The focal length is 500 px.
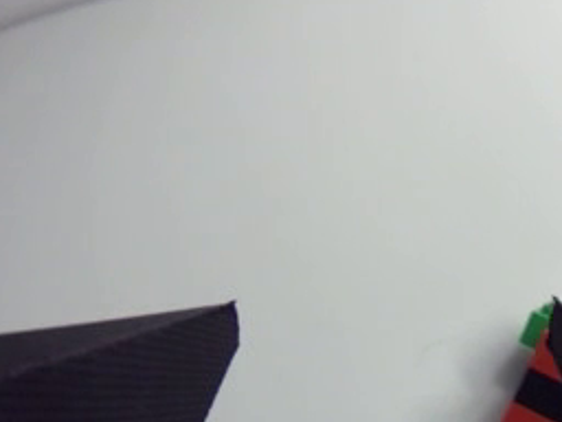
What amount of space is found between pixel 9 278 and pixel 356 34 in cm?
39.9

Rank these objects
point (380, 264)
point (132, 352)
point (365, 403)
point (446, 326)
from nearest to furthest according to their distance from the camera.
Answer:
point (132, 352) < point (365, 403) < point (446, 326) < point (380, 264)

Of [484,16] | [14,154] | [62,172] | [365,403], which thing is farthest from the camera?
[484,16]

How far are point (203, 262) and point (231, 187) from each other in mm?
67

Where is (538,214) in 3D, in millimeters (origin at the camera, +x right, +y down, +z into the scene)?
(182, 4, 322)

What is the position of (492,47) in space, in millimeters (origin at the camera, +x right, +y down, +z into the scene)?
(212, -168, 456)

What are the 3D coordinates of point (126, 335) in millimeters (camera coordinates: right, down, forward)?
(-25, 19, 74)

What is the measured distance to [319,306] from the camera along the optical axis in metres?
0.30

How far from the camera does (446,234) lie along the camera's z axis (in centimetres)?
32.4

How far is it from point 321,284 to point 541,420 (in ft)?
0.52

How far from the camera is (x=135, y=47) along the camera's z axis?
1.736ft

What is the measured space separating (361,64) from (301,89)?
0.215 ft

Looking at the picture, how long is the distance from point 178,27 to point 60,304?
13.68 inches

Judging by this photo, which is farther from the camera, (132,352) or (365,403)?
(365,403)

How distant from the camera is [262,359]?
28.8cm

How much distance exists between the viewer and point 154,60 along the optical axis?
1.651 ft

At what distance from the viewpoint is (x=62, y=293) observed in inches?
13.20

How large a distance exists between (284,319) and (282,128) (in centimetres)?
17.2

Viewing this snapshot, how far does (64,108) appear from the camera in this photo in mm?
474

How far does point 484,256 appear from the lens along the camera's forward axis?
0.31 metres

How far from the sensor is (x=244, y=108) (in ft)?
1.42

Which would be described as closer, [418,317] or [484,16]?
[418,317]

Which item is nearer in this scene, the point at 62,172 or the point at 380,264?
the point at 380,264
